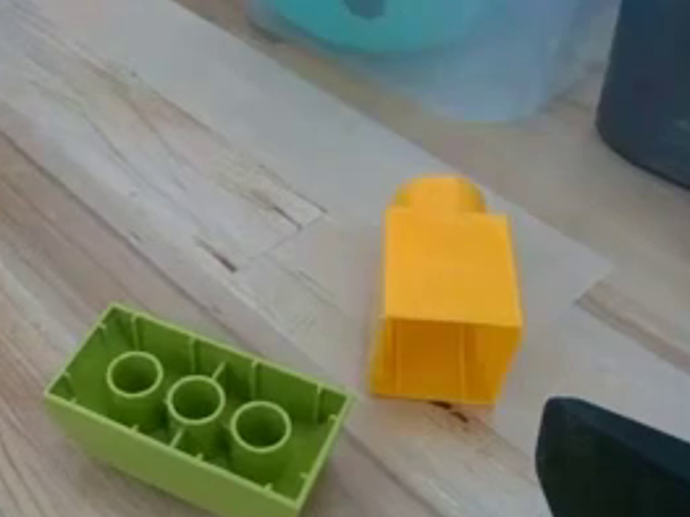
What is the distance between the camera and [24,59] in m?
0.32

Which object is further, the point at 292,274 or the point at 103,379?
the point at 292,274

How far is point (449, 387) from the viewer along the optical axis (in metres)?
0.22

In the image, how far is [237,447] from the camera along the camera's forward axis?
184mm

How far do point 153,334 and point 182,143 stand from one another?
103 mm

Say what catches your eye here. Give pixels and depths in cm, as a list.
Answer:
- green brick [198, 410]: 19.6 cm

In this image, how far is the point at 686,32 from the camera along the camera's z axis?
0.25 metres

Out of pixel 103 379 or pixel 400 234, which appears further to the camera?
pixel 400 234

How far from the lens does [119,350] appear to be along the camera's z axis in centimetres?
20.2

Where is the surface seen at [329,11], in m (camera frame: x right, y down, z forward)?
(-0.007, -0.087, 0.311)

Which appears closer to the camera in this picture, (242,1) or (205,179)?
(205,179)

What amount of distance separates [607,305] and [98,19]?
0.22 metres

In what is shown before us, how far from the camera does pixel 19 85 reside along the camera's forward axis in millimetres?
305

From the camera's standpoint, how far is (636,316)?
250mm

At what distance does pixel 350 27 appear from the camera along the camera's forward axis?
1.015 ft

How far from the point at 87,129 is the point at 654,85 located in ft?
0.58

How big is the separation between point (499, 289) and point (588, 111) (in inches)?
4.94

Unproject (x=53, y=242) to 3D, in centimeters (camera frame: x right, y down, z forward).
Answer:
(-8.9, -0.5, 25.1)
